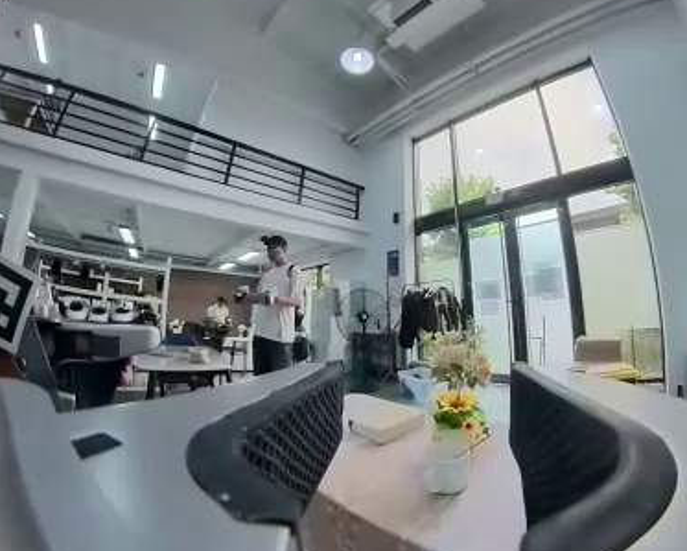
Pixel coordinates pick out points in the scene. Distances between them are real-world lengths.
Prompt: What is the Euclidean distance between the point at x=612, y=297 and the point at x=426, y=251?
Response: 2.85 m

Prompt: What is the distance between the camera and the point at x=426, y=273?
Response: 4.41 m

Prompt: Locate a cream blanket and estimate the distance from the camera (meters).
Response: No cream blanket in view, so I can't say.

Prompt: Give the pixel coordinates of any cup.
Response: x=444, y=467

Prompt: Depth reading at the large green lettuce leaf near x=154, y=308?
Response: I don't see the large green lettuce leaf anywhere in the frame.

